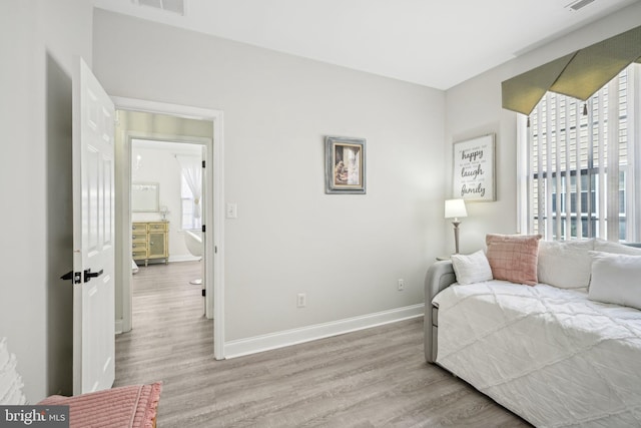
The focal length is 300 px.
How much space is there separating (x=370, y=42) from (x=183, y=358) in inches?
126

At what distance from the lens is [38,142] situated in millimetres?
1404

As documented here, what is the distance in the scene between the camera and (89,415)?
0.99m

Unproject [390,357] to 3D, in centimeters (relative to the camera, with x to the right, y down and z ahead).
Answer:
(59, 122, 252)

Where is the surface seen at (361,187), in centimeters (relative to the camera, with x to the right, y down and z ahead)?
(43, -28, 316)

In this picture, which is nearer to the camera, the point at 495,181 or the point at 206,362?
the point at 206,362

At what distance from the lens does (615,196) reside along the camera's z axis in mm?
2244

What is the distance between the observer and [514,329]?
5.95ft

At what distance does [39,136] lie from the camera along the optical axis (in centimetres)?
141

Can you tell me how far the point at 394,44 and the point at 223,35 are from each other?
1486mm

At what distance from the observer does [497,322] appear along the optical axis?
1.91 meters

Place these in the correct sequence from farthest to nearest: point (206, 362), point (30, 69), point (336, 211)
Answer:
point (336, 211)
point (206, 362)
point (30, 69)

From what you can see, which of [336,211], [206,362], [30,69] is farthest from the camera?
[336,211]

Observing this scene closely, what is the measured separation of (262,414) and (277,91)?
2540mm

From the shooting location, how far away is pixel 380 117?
328cm

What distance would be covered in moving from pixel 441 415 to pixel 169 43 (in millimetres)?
3276

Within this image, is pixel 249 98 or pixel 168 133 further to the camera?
pixel 168 133

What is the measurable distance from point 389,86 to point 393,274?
2.11 meters

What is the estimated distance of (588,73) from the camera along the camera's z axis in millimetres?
2240

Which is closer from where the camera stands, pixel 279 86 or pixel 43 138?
pixel 43 138

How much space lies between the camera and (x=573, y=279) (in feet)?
6.99

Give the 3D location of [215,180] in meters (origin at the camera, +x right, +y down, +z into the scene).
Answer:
(-0.88, -0.28, 2.50)

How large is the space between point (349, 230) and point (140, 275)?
15.3 feet
